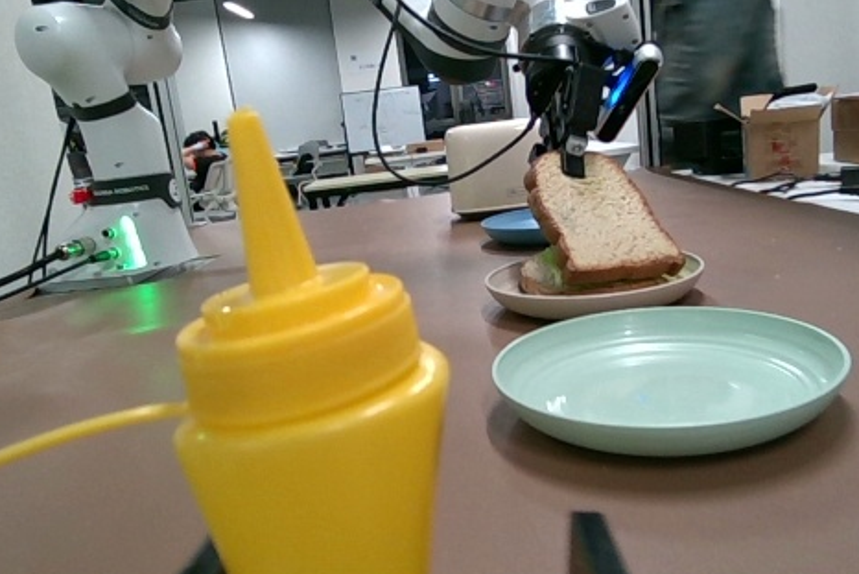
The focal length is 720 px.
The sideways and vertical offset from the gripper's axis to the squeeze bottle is 12 mm to the left and 52 mm up.
